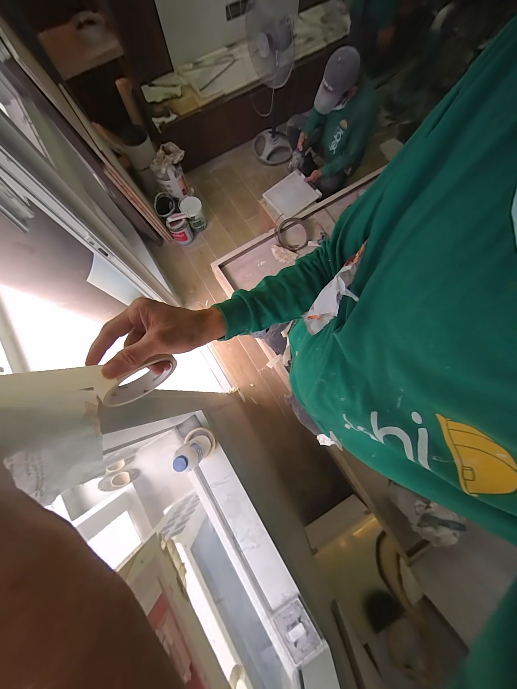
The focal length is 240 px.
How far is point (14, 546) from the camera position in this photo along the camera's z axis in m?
0.10

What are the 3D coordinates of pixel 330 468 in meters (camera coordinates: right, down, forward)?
(0.499, 0.854, 1.625)

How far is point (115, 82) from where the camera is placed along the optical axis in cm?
170.0

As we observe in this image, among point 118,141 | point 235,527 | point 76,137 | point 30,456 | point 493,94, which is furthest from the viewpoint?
point 118,141

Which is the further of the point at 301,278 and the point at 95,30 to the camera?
the point at 95,30

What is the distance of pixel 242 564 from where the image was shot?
0.66 meters

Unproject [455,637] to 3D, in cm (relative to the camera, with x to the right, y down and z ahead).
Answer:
(81.3, 120.8, 97.3)

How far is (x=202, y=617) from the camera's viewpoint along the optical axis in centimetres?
80.0

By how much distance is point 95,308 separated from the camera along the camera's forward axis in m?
1.68

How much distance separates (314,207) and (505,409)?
6.293ft

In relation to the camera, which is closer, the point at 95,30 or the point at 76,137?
the point at 76,137

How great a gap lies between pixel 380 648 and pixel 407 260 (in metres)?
1.73

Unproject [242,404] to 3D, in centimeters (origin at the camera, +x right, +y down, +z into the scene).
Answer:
(-12.0, 46.3, 181.8)

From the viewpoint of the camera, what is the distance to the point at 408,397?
0.25 meters

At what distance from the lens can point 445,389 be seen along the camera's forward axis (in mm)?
203

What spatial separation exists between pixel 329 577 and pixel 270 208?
87.26 inches

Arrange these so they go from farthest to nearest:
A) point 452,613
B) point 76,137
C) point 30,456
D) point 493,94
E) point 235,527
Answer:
point 76,137 → point 452,613 → point 235,527 → point 30,456 → point 493,94

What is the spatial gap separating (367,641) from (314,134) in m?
3.05

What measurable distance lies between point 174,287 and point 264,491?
1.69m

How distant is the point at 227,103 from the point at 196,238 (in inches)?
47.60

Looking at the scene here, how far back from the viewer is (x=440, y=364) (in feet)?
0.67

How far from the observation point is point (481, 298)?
0.561 feet

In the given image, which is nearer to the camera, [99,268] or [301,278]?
[301,278]
